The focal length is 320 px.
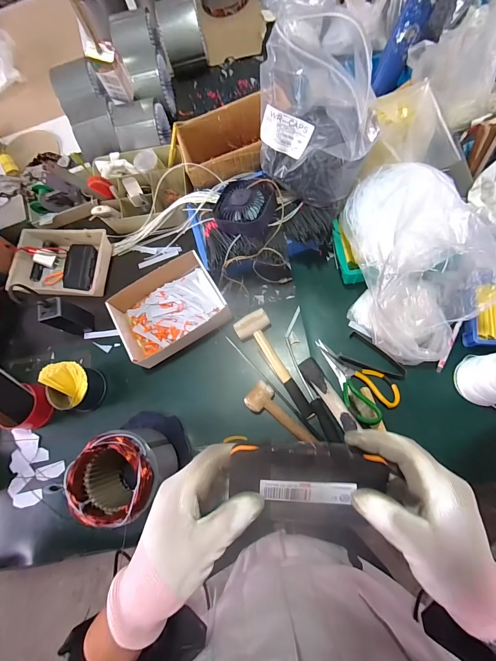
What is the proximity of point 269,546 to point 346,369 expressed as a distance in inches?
14.32

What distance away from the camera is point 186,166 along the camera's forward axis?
0.739 m

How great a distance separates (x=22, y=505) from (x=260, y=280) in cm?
75.9

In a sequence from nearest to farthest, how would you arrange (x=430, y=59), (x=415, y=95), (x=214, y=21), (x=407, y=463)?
1. (x=407, y=463)
2. (x=415, y=95)
3. (x=430, y=59)
4. (x=214, y=21)

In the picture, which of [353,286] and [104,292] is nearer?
[353,286]

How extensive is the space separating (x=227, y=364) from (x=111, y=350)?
0.294 m

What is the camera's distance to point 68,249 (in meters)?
0.873

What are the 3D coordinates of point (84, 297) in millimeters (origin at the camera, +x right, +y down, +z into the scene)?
(-400, -81, 788)

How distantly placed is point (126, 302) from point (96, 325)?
0.377 feet

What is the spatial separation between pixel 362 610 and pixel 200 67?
1.308m

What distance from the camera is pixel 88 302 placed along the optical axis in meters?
0.802

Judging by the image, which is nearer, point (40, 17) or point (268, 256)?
point (268, 256)

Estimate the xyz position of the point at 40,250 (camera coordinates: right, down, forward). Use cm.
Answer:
(-55.7, -21.6, 86.1)

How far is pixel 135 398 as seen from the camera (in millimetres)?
758

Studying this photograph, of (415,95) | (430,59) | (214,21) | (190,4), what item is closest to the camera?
(415,95)

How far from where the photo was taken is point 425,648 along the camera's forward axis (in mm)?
341

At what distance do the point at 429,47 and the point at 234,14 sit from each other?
68.6 cm

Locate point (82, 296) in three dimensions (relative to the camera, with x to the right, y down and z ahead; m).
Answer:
(-0.402, -0.084, 0.783)

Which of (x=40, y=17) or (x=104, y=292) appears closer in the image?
(x=104, y=292)

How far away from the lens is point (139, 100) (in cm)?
81.8

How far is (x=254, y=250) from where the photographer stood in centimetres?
67.5

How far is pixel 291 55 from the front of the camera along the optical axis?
1.735ft

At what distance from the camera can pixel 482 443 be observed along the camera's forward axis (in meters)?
0.703
